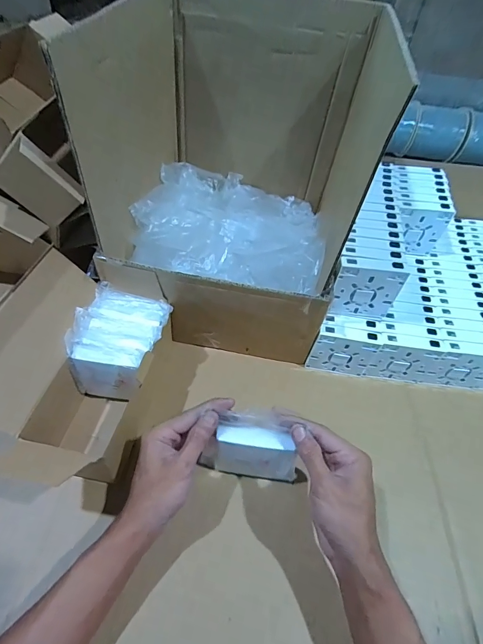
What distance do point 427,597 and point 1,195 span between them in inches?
27.12

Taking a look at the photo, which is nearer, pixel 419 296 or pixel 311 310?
pixel 311 310

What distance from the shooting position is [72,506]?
398mm

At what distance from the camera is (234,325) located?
51.4 centimetres

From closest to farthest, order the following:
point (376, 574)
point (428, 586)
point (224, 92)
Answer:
point (376, 574), point (428, 586), point (224, 92)

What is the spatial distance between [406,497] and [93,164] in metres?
0.56

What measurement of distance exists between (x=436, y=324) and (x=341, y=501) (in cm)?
31.9

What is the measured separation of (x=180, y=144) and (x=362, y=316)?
41.8 cm

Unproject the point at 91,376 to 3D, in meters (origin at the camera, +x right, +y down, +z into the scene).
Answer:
(-0.189, 0.069, 0.438)

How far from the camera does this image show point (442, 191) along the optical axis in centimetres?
56.8

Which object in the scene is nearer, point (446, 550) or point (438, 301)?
point (446, 550)

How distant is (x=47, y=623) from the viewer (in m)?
0.28

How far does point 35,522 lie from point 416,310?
0.56 metres

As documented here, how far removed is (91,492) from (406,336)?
0.45 m

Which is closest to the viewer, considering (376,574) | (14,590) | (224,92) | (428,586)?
(376,574)

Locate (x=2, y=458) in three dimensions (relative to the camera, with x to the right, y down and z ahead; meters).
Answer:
(-0.290, 0.166, 0.417)

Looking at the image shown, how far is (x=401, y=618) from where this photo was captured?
0.29 meters

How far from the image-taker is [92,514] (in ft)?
1.30

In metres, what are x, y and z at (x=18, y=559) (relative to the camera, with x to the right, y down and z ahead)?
(-0.234, 0.249, 0.363)

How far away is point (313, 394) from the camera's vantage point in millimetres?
578

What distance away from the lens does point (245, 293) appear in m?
0.45

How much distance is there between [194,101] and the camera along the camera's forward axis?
0.55 m

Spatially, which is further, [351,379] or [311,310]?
[351,379]
